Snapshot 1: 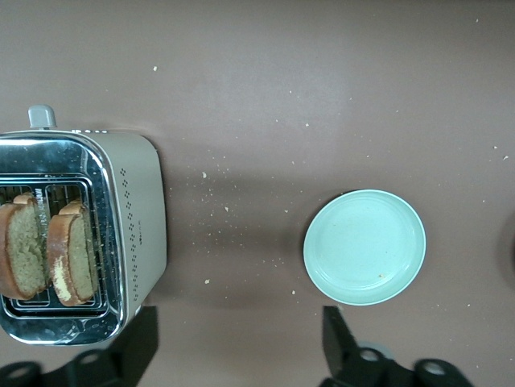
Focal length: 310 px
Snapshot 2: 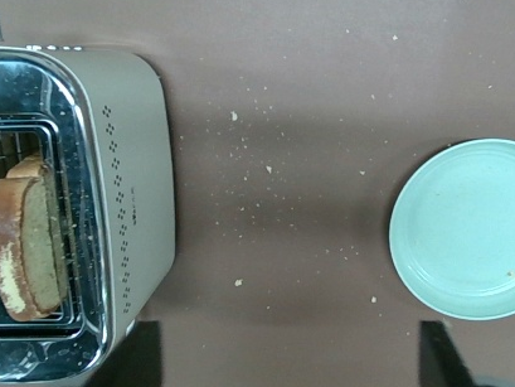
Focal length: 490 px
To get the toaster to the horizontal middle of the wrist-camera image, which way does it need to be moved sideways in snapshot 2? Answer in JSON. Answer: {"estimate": "right"}
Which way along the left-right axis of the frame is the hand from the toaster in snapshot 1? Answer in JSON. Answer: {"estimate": "right"}
